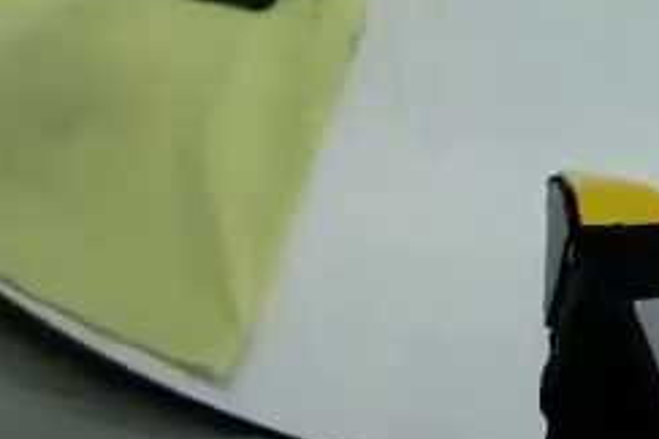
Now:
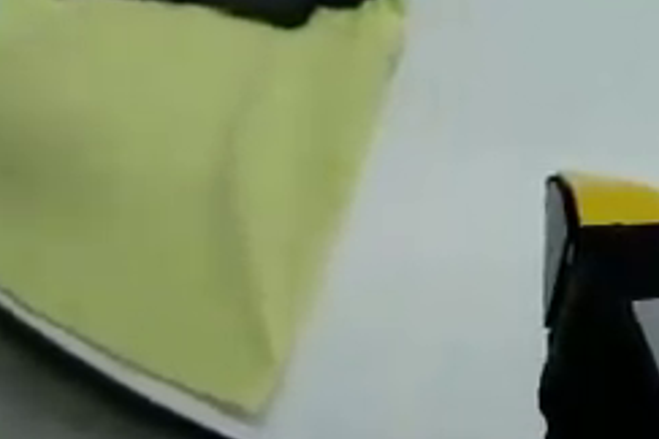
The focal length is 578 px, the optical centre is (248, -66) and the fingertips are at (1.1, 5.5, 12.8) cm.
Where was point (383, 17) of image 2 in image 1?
out of view
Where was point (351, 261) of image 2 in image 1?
[315, 232]
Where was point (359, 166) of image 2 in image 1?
[319, 146]
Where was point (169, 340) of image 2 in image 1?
[141, 307]
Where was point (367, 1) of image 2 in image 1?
out of view
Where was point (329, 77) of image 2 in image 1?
[293, 57]
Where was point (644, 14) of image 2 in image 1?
out of view
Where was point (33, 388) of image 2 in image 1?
[13, 360]
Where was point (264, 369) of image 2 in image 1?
[231, 334]
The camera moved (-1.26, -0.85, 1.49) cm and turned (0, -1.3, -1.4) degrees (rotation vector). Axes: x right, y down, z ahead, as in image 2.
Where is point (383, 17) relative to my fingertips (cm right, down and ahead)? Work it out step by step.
In image 1: out of view, so can't triangulate
Estimated depth ≈ 32.8 cm
Right of the camera ≈ 7.9 cm
Down from the camera ≈ 4.8 cm
From the fingertips = (right, down, depth) − fingertips = (7.9, 4.8, 32.8) − (1.1, 5.5, 12.8) = (6.8, -0.7, 20.0) cm
Between the fingers? no
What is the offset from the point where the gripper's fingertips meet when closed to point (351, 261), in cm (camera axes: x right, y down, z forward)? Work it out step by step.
In image 1: (315, 232)
Lens distortion: too large to triangulate
Estimated depth ≈ 22.0 cm
Right of the camera ≈ 4.5 cm
Down from the camera ≈ 14.3 cm
From the fingertips = (right, down, depth) − fingertips = (4.5, 14.3, 22.0) − (1.1, 5.5, 12.8) = (3.4, 8.8, 9.2) cm
Between the fingers? no
